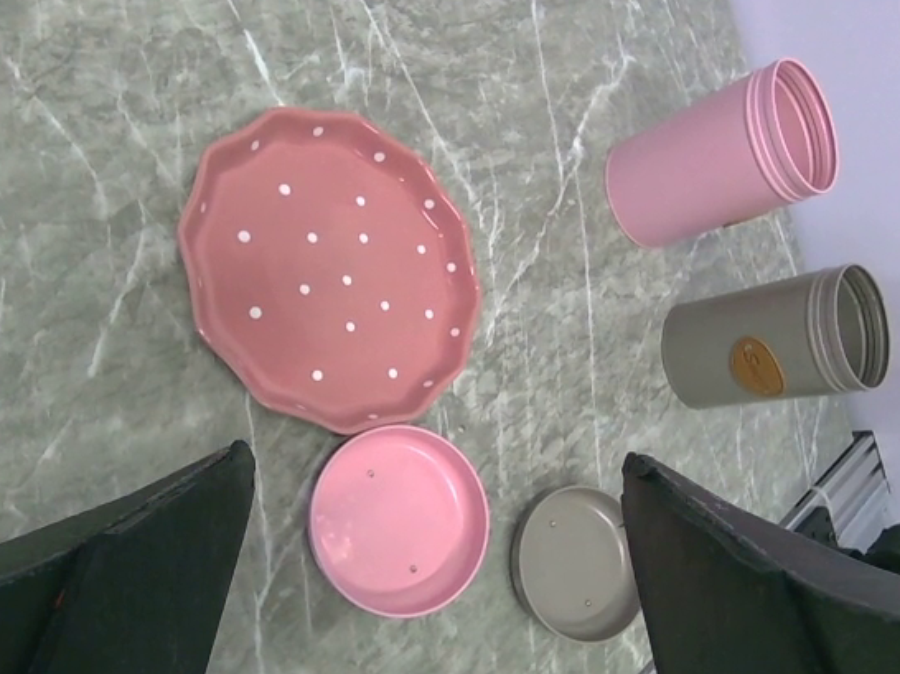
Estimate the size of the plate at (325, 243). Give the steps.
True span ≈ 19.4 cm
Opposite edges: (298, 109), (362, 429)
Span in the image = √((362 - 298)² + (429 - 109)²) = 326 px
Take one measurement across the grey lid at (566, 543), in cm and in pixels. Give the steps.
True span ≈ 11.0 cm
Opposite edges: (556, 491), (587, 641)
Span in the image = √((587 - 556)² + (641 - 491)²) = 153 px
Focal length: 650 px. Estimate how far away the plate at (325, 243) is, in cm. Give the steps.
Distance from the camera = focal length · true span / span in the image = 650 · 19.4 / 326 = 38.7 cm
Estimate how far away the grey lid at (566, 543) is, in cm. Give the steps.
Distance from the camera = focal length · true span / span in the image = 650 · 11.0 / 153 = 46.7 cm
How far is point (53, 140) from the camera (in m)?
0.320
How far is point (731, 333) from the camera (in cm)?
54.7
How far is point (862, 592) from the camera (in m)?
0.071
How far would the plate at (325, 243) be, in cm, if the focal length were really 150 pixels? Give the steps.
Distance from the camera = focal length · true span / span in the image = 150 · 19.4 / 326 = 8.9 cm
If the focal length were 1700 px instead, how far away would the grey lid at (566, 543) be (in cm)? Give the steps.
Distance from the camera = focal length · true span / span in the image = 1700 · 11.0 / 153 = 122.2 cm
